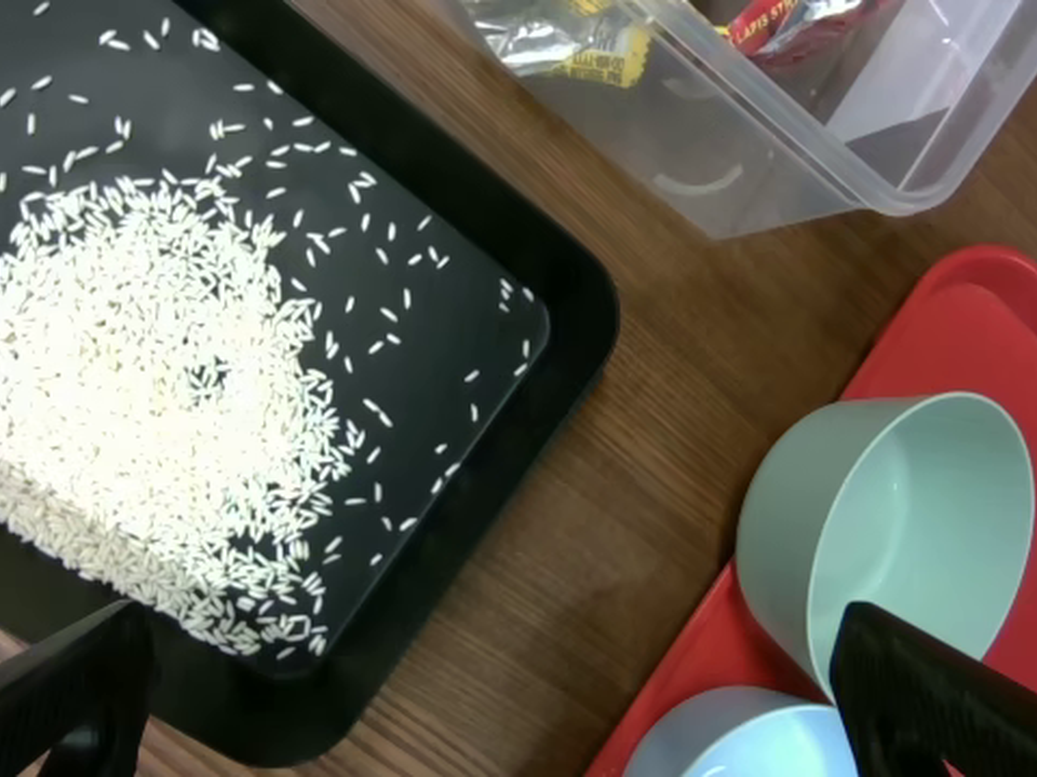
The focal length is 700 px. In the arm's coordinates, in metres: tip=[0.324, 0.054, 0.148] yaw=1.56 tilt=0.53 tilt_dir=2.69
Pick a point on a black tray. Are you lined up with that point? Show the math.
Black tray: pixel (271, 713)
Spot straight below the gripper: (386, 494)
Gap right in the picture ≈ -0.037 m
Gap up in the picture ≈ -0.068 m
Picture right, in the arm's axes = (cos(yaw), sin(yaw)) = (cos(1.56), sin(1.56)) = (0.011, 1.000)
Picture up, in the arm's axes = (-sin(yaw), cos(yaw)) = (-1.000, 0.011)
Move = gap right · picture right + gap up · picture up = -0.037 · (0.011, 1.000) + (-0.068) · (-1.000, 0.011) = (0.068, -0.038) m
New position = tip + move = (0.324, 0.054) + (0.068, -0.038) = (0.392, 0.016) m
Distance to move = √(0.068² + (-0.038)²) = 0.078 m
Lined up (within 0.02 m)? 0.078 ≥ 0.02, so no
